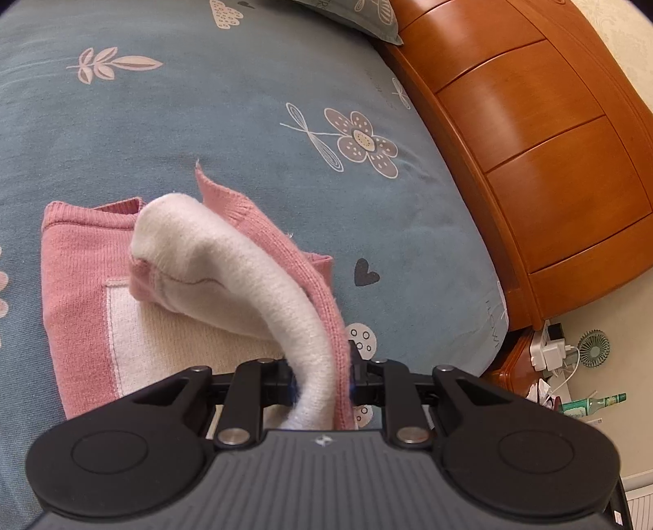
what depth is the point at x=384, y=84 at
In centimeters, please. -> Its depth is about 65.1 cm.
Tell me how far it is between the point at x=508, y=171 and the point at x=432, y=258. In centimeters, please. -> Somewhere around 36.1 cm.
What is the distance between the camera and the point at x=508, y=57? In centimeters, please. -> Roughly 51.7 cm from the viewpoint.
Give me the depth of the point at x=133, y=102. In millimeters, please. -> 243 mm from the camera.
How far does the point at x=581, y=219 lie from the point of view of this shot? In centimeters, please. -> 49.2 cm, roughly.
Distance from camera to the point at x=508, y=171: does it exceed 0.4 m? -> Yes
